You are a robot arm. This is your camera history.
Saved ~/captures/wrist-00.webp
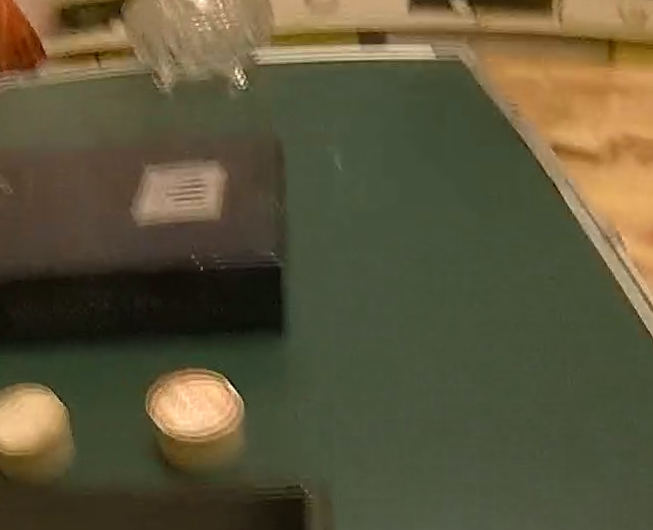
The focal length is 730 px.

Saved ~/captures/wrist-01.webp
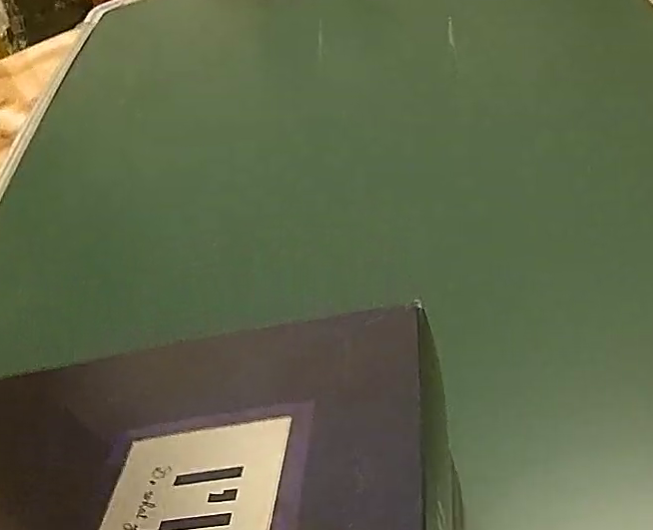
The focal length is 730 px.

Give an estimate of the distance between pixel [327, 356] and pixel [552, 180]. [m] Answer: around 0.271 m
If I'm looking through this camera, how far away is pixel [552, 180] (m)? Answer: around 0.415 m
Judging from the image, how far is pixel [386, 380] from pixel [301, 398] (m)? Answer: around 0.021 m
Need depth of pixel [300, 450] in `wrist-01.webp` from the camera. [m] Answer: around 0.165 m
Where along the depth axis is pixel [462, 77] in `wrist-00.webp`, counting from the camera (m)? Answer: around 0.782 m
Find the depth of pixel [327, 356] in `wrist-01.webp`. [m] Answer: around 0.188 m
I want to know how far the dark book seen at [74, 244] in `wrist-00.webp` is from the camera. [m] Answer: around 0.404 m
